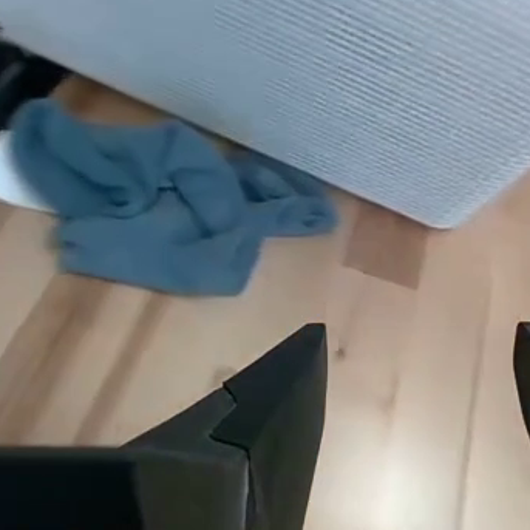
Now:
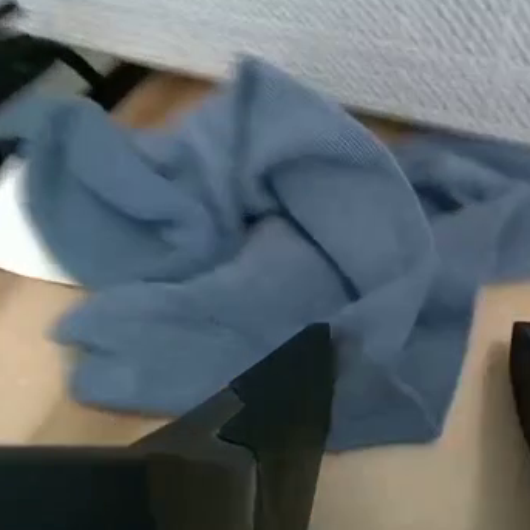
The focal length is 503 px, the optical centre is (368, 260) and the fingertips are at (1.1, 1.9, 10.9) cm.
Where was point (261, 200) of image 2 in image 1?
[166, 182]
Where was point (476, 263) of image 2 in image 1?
[265, 227]
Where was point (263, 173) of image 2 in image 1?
[172, 172]
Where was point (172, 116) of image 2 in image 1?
[93, 109]
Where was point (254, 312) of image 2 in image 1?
[161, 238]
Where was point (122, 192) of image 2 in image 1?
[88, 168]
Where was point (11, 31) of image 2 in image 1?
out of view
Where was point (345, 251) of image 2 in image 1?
[206, 214]
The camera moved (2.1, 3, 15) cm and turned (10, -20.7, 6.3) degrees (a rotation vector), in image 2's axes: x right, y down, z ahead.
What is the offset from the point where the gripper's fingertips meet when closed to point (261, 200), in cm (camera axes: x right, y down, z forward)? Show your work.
Match in image 1: (166, 182)
Lens distortion: small
Without the rotation = (166, 182) rotated by (-10, 20.7, -6.3) degrees = (357, 285)
Shift in x = 357 − 261 = 96 px
Pixels from centre = 357 − 368 = -11 px
Depth = (focal length × move right − pixels from centre × move ahead) ÷ shift = (503 × 2.1 − (-11) × 15) ÷ 96 = (1056.3 − (-165)) ÷ 96 = 1221.3 ÷ 96 = 12.7 cm
Right of the camera = (x − centre x) × depth ÷ focal length = (261 − 368) × 12.7 ÷ 503 = -2.7 cm
Down from the camera = (y − centre y) × depth ÷ focal length = (200 − 260) × 12.7 ÷ 503 = -1.5 cm
From the fingertips = (right, down, depth) − fingertips = (-2.7, -1.5, 12.7) − (1.1, 1.9, 10.9) = (-3.8, -3.4, 1.8) cm
Between the fingers? no
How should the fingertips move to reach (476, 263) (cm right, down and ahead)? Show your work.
Match in image 1: (265, 227)
Lens distortion: small
Without the rotation = (265, 227) rotated by (-10, 20.7, -6.3) degrees = (451, 317)
Shift in y = 317 − 263 = 54 px
Pixels from centre = 317 − 260 = 57 px
Depth = (focal length × move down − pixels from centre × move ahead) ÷ shift = (503 × 3 − 57 × 15) ÷ 54 = (1509 − 855) ÷ 54 = 654 ÷ 54 = 12.1 cm
Right of the camera = (x − centre x) × depth ÷ focal length = (476 − 368) × 12.1 ÷ 503 = 2.6 cm
Down from the camera = (y − centre y) × depth ÷ focal length = (263 − 260) × 12.1 ÷ 503 = 0.1 cm
From the fingertips = (right, down, depth) − fingertips = (2.6, 0.1, 12.1) − (1.1, 1.9, 10.9) = (1.5, -1.8, 1.2) cm
Between the fingers? no
